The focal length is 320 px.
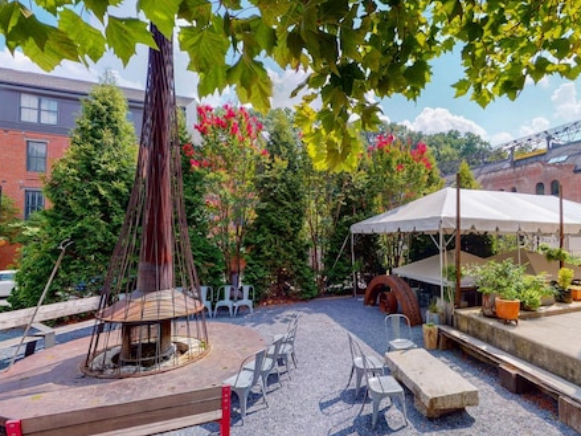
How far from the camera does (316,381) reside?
488cm

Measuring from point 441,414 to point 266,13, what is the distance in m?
4.38

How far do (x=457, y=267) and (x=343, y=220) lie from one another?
5555mm

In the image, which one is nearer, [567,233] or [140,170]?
[140,170]

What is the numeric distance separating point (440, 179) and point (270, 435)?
39.3 feet

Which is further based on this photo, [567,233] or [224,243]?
[224,243]

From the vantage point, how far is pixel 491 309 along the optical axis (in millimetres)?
5447

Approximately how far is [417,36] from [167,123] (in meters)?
3.49

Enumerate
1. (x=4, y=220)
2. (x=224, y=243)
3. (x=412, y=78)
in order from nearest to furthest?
(x=412, y=78)
(x=224, y=243)
(x=4, y=220)

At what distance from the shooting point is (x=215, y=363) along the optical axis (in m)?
4.30

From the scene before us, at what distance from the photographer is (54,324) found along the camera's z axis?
8862mm

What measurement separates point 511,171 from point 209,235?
80.5ft

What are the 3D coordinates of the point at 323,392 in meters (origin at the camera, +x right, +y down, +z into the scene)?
(0.50, 2.46, 4.52)

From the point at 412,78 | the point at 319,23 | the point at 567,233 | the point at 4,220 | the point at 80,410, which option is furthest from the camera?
the point at 4,220

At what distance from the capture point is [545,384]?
11.6ft

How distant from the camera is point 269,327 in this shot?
25.1ft

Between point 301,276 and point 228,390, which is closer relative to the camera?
point 228,390

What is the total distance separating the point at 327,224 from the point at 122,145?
6.38 metres

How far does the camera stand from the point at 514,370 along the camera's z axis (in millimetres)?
4090

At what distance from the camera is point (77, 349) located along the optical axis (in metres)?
5.24

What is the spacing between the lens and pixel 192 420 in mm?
3410

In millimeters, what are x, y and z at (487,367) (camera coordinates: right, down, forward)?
(3281, 2483, 4885)

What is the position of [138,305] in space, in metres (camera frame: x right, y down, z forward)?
(-1.78, 1.06, 4.26)
